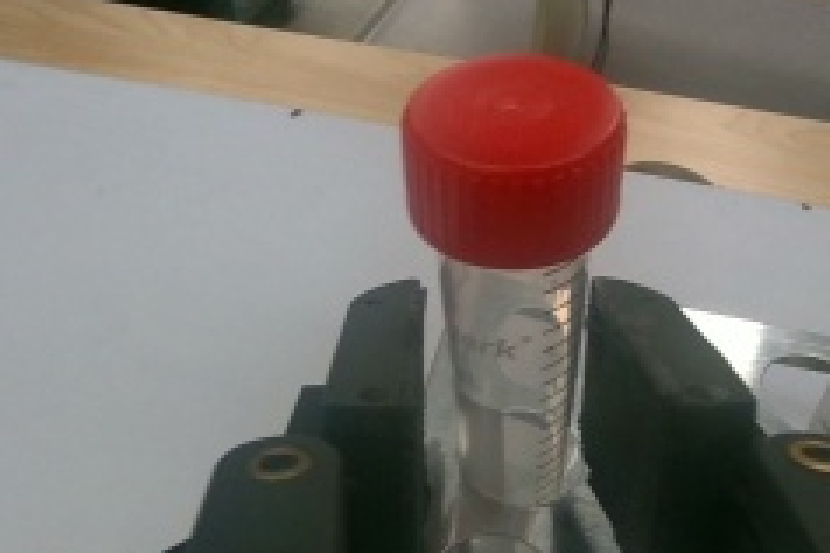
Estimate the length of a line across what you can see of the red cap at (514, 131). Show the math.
True size ≈ 1.9 cm
Endpoints: (514, 57), (514, 267)
Size in pixels = 267 - 57 = 210 px
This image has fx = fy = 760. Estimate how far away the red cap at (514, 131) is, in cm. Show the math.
Depth = focal length × true size / size in pixels = 760 × 1.9 / 210 = 6.9 cm
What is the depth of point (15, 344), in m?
0.221
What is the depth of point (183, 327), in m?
0.228
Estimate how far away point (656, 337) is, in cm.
8.4
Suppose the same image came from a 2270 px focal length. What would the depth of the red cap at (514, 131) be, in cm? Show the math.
Depth = focal length × true size / size in pixels = 2270 × 1.9 / 210 = 20.5 cm
